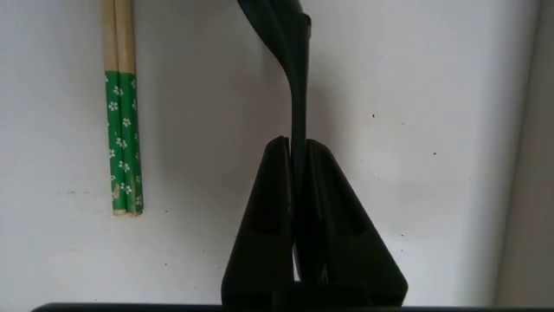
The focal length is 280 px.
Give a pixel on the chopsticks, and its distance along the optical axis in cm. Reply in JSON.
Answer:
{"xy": [122, 113], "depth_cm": 14.8}

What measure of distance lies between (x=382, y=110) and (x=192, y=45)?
117 millimetres

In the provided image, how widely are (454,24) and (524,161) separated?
0.092m

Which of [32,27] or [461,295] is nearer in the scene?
[32,27]

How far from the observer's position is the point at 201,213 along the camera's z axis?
16.3 centimetres

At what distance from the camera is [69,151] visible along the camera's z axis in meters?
0.151

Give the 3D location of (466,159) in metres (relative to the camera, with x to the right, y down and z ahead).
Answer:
(0.123, 0.002, 0.183)

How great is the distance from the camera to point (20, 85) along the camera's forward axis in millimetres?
145

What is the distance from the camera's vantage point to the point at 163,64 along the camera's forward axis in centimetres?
15.5

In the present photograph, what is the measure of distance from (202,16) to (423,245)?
0.632ft

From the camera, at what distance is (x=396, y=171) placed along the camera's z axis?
177 millimetres

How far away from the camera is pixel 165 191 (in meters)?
0.160

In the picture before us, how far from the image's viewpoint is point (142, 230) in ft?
0.526

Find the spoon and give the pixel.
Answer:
(293,61)

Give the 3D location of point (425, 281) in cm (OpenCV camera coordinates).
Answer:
(9.7, 8.1, 18.2)

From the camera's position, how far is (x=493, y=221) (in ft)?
0.596

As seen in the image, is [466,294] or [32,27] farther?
[466,294]

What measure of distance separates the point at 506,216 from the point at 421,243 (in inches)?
2.18
